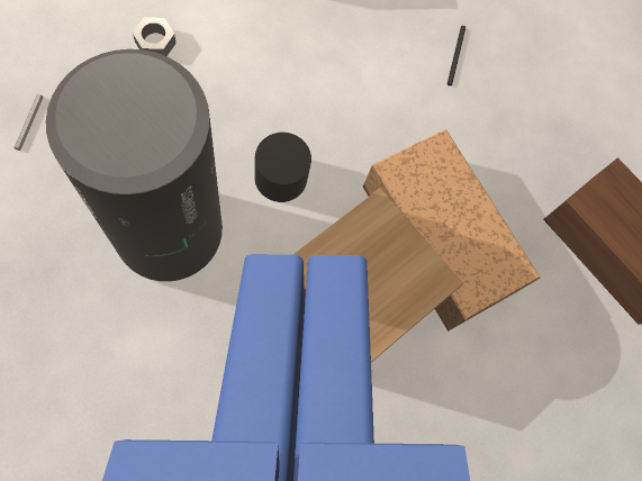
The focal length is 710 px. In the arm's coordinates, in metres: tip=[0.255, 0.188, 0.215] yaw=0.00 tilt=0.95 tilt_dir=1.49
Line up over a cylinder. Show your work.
Cylinder: at (281, 166)
Where the gripper would land if it went straight down: (271, 390)
Offset right in the picture ≈ 0.000 m
Offset up in the picture ≈ 0.104 m
Picture right, in the arm's axes = (cos(yaw), sin(yaw)) = (cos(0.00), sin(0.00)) = (1.000, 0.000)
Picture up, in the arm's axes = (-sin(yaw), cos(yaw)) = (0.000, 1.000)
Move = offset right × picture right + offset up × picture up = 0.000 × (1.000, 0.000) + 0.104 × (0.000, 1.000) = (0.000, 0.104) m
Target = tip + move = (0.255, 0.188) + (0.000, 0.104) = (0.255, 0.292) m
Length of the move = √(0.000² + 0.104²) = 0.104 m
Lined up before moving (within 0.02 m)? 0.104 ≥ 0.02, so no
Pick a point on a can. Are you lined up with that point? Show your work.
Can: at (141, 159)
Where the gripper would land if it went straight down: (271, 390)
Offset right in the picture ≈ -0.048 m
Offset up in the picture ≈ 0.061 m
Picture right, in the arm's axes = (cos(yaw), sin(yaw)) = (cos(0.00), sin(0.00)) = (1.000, 0.000)
Picture up, in the arm's axes = (-sin(yaw), cos(yaw)) = (0.000, 1.000)
Move = offset right × picture right + offset up × picture up = -0.048 × (1.000, 0.000) + 0.061 × (0.000, 1.000) = (-0.048, 0.061) m
Target = tip + move = (0.255, 0.188) + (-0.048, 0.061) = (0.207, 0.249) m
Length of the move = √((-0.048)² + 0.061²) = 0.078 m
Lined up (within 0.02 m)? 0.078 ≥ 0.02, so no
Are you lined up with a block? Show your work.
Block: at (391, 266)
Where the gripper would land if it went straight down: (271, 390)
Offset right in the picture ≈ 0.048 m
Offset up in the picture ≈ 0.049 m
Picture right, in the arm's axes = (cos(yaw), sin(yaw)) = (cos(0.00), sin(0.00)) = (1.000, 0.000)
Picture up, in the arm's axes = (-sin(yaw), cos(yaw)) = (0.000, 1.000)
Move = offset right × picture right + offset up × picture up = 0.048 × (1.000, 0.000) + 0.049 × (0.000, 1.000) = (0.048, 0.049) m
Target = tip + move = (0.255, 0.188) + (0.048, 0.049) = (0.303, 0.237) m
Length of the move = √(0.048² + 0.049²) = 0.069 m
Lined up (within 0.02 m)? 0.069 ≥ 0.02, so no
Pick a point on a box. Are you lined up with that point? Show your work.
Box: at (454, 224)
Where the gripper would land if it went straight down: (271, 390)
Offset right in the picture ≈ 0.084 m
Offset up in the picture ≈ 0.077 m
Picture right, in the arm's axes = (cos(yaw), sin(yaw)) = (cos(0.00), sin(0.00)) = (1.000, 0.000)
Picture up, in the arm's axes = (-sin(yaw), cos(yaw)) = (0.000, 1.000)
Move = offset right × picture right + offset up × picture up = 0.084 × (1.000, 0.000) + 0.077 × (0.000, 1.000) = (0.084, 0.077) m
Target = tip + move = (0.255, 0.188) + (0.084, 0.077) = (0.339, 0.265) m
Length of the move = √(0.084² + 0.077²) = 0.114 m
Lined up (within 0.02 m)? 0.114 ≥ 0.02, so no
